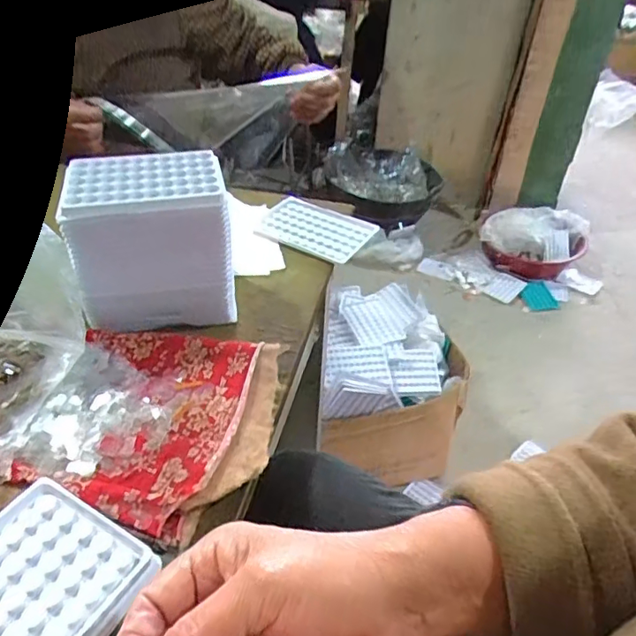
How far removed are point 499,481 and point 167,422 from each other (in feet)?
0.769

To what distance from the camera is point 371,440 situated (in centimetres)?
101.6

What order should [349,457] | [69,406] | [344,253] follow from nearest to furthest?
[69,406]
[344,253]
[349,457]

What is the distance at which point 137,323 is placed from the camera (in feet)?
1.566

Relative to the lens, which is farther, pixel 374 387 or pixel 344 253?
pixel 374 387

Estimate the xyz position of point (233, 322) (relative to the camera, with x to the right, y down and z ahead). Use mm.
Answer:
(-78, 5, 497)

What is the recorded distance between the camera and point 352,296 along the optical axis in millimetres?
1133

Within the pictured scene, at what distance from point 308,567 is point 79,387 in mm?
261

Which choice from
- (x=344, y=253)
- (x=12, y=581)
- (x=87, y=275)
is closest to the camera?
(x=12, y=581)

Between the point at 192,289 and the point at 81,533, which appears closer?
the point at 81,533

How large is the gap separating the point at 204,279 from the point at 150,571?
23.4 cm

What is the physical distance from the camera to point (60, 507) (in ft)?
1.084

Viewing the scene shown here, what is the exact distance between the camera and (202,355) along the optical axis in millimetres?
438

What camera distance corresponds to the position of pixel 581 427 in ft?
4.410

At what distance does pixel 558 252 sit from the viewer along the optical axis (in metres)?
1.768

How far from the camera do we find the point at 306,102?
84.4 centimetres

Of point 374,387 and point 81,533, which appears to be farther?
point 374,387

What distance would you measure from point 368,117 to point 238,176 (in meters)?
0.767

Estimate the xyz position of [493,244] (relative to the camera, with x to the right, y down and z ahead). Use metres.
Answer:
(0.574, -0.241, 1.755)

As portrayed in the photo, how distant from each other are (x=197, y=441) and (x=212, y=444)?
12mm

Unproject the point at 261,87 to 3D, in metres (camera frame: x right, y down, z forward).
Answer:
(-0.090, -0.368, 0.857)

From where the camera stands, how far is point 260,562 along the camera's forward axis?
22.2cm

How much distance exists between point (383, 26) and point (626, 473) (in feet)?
5.766
